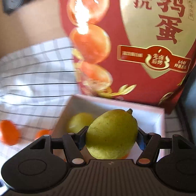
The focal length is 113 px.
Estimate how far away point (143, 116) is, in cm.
22.6
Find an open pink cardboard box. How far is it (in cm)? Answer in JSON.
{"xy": [160, 119], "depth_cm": 20.3}
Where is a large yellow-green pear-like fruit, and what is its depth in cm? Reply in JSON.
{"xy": [112, 134], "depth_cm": 9.8}
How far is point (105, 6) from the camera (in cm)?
11.4
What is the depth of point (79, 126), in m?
0.198
